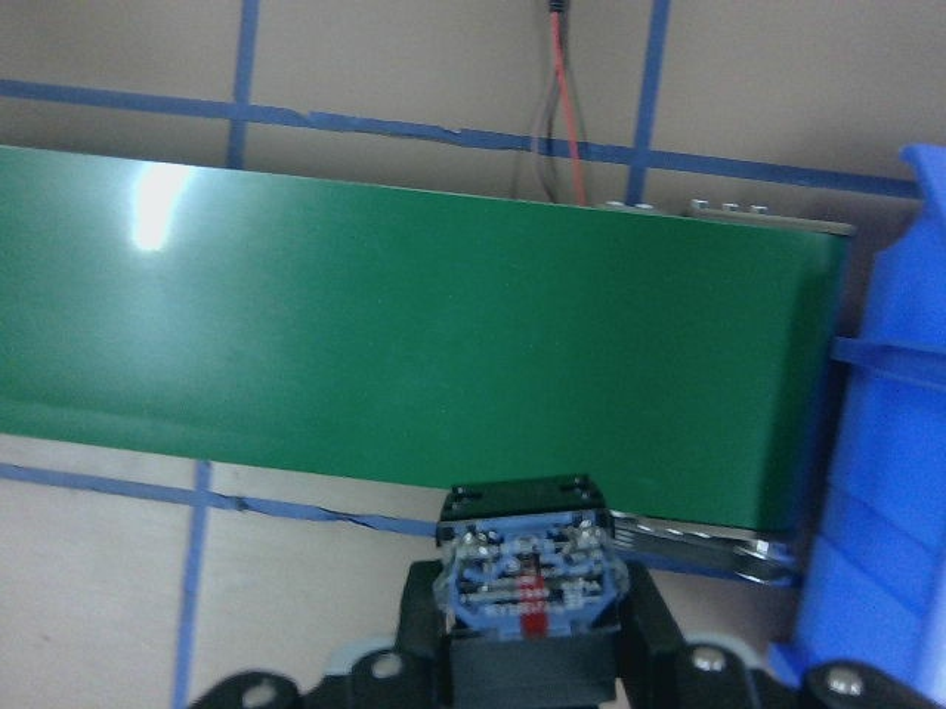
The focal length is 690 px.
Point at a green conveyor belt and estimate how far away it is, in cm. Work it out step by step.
Position in the image: (336, 328)
Edges: (390, 481), (423, 193)
Size in the image = sqrt((423 - 390)**2 + (481 - 193)**2) = 290 px
Actual size ~ 14.4 cm
Distance = focal length * actual size / size in the image = 690 * 14.4 / 290 = 34.3 cm
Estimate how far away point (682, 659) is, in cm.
11.3
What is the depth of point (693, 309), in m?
0.33
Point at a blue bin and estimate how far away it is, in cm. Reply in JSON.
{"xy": [875, 590], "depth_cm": 33.5}
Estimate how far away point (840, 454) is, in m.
0.39
